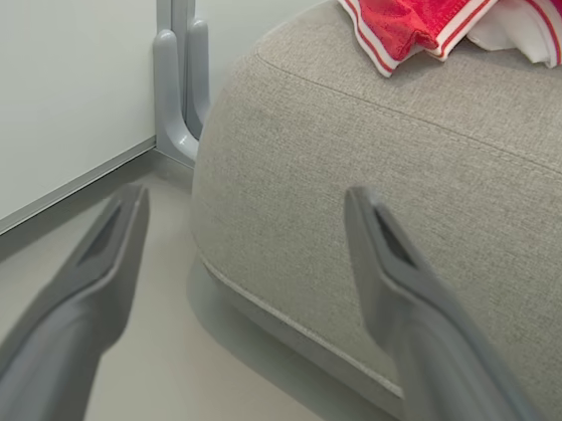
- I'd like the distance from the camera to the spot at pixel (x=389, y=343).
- 0.089 metres
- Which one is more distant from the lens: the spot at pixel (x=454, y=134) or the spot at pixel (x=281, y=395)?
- the spot at pixel (x=281, y=395)
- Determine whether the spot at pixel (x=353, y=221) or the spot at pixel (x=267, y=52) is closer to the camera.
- the spot at pixel (x=353, y=221)
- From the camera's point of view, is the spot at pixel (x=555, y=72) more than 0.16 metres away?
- yes
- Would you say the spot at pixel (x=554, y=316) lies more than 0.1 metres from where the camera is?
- yes
